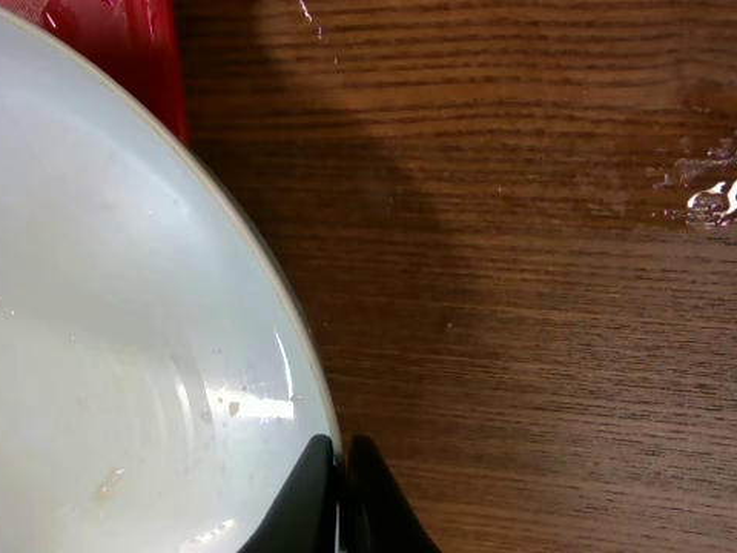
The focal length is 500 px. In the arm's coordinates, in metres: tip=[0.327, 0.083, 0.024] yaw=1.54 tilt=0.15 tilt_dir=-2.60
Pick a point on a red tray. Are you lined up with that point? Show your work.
Red tray: pixel (118, 31)
Going straight down, the gripper lands at: (352, 371)
Error right in the image ≈ -0.050 m
Error up in the image ≈ 0.079 m
Image right, in the arm's axes = (cos(yaw), sin(yaw)) = (cos(1.54), sin(1.54)) = (0.031, 1.000)
Image up, in the arm's axes = (-sin(yaw), cos(yaw)) = (-1.000, 0.031)
Move = error right · image right + error up · image up = -0.050 · (0.031, 1.000) + 0.079 · (-1.000, 0.031) = (-0.081, -0.048) m
Goal = tip + move = (0.327, 0.083) + (-0.081, -0.048) = (0.246, 0.035) m
Distance to move = √((-0.081)² + (-0.048)²) = 0.094 m
Lined up (within 0.02 m)? 0.094 ≥ 0.02, so no
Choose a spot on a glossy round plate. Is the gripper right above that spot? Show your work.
Glossy round plate: pixel (94, 406)
Going straight down, the gripper lands at: (352, 371)
Error right in the image ≈ -0.060 m
Error up in the image ≈ -0.003 m
Image right, in the arm's axes = (cos(yaw), sin(yaw)) = (cos(1.54), sin(1.54)) = (0.031, 1.000)
Image up, in the arm's axes = (-sin(yaw), cos(yaw)) = (-1.000, 0.031)
Move = error right · image right + error up · image up = -0.060 · (0.031, 1.000) + (-0.003) · (-1.000, 0.031) = (0.001, -0.060) m
Goal = tip + move = (0.327, 0.083) + (0.001, -0.060) = (0.328, 0.023) m
Distance to move = √(0.001² + (-0.060)²) = 0.060 m
Lined up (within 0.02 m)? 0.060 ≥ 0.02, so no
